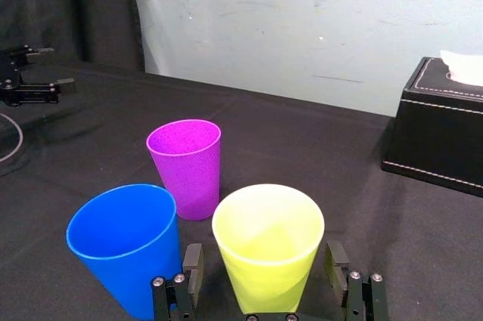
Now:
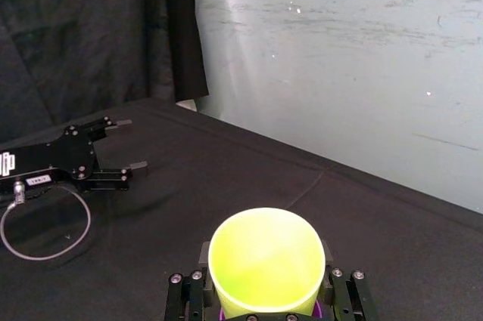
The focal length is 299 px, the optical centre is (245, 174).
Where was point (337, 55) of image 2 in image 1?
[246, 11]
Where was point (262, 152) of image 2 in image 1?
[184, 89]
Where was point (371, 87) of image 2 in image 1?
[277, 38]
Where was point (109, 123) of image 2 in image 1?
[30, 50]
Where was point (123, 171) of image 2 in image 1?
[51, 85]
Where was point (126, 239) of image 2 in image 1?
[61, 155]
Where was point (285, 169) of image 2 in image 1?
[204, 98]
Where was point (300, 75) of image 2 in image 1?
[217, 34]
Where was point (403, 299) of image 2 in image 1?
[295, 158]
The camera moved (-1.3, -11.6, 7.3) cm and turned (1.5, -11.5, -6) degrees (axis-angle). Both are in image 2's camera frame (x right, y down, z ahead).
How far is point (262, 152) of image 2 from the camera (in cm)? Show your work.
In image 1: (184, 89)
Lens distortion: small
Without the rotation = (184, 89) rotated by (-1.5, 11.5, 6) degrees = (253, 96)
Shift in y = 96 - 152 = -56 px
Pixels from centre = 96 - 174 = -78 px
Depth = (focal length * move down - pixels from centre * move ahead) / shift = (299 * (-11.6) - (-78) * 7.3) / (-56) = (-3468.4 - (-569.4)) / (-56) = -2899 / (-56) = 51.8 cm
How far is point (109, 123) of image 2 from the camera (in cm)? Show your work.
In image 1: (30, 50)
Lens distortion: small
Without the rotation = (30, 50) rotated by (-1.5, 11.5, 6) degrees = (124, 55)
Shift in y = 55 - 123 = -68 px
Pixels from centre = 55 - 174 = -119 px
Depth = (focal length * move down - pixels from centre * move ahead) / shift = (299 * (-11.6) - (-119) * 7.3) / (-68) = (-3468.4 - (-868.7)) / (-68) = -2599.7 / (-68) = 38.2 cm
